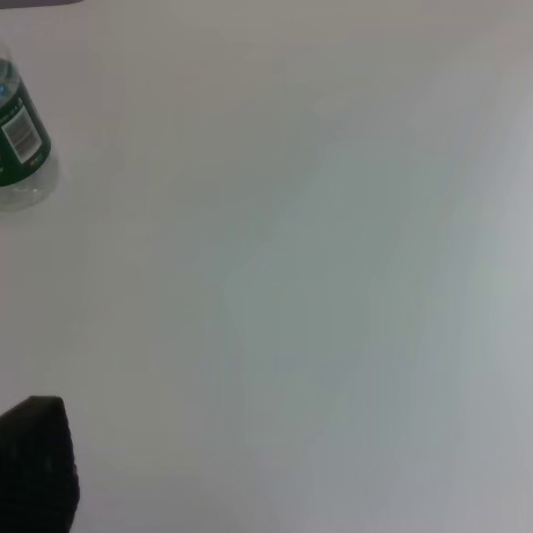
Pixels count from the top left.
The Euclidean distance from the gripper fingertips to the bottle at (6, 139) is 0.34 m.
